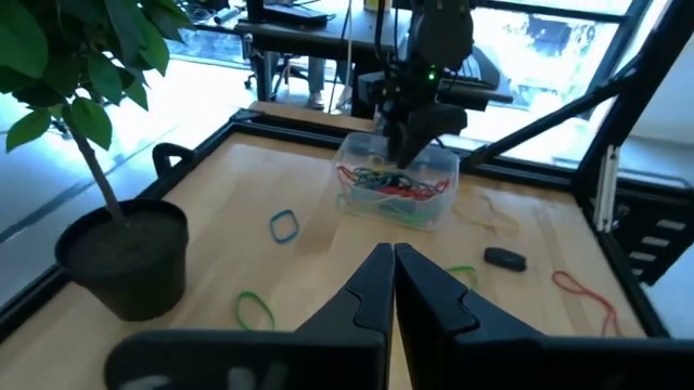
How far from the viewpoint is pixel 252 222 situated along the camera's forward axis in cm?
54.4

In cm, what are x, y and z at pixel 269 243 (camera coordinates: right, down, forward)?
(-11.7, 6.5, 51.1)

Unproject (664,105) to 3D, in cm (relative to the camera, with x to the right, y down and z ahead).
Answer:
(248.4, -73.8, 274.9)

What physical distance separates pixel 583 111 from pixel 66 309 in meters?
0.797

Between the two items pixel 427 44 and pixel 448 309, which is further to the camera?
pixel 427 44

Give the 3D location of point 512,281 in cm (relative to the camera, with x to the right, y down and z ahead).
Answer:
(22.9, 11.6, 49.2)

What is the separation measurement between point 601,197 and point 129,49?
0.717 meters

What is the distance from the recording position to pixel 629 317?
45.8 centimetres

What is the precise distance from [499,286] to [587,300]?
11.9 centimetres

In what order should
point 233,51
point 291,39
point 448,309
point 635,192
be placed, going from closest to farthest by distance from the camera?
point 448,309, point 635,192, point 291,39, point 233,51

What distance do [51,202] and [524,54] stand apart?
369.3cm

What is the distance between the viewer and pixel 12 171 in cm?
201.6

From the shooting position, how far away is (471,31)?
395mm

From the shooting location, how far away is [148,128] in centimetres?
258.4

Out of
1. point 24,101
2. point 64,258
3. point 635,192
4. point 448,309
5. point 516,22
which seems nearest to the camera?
point 448,309

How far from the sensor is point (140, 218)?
0.406 meters

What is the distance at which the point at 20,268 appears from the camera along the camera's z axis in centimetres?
149.2

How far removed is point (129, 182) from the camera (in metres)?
2.050

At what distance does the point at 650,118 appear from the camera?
2830 millimetres

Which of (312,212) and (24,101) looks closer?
(24,101)

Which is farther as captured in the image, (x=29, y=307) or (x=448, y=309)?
(x=29, y=307)

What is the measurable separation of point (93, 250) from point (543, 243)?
2.009 ft

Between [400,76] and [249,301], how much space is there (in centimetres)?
34.0
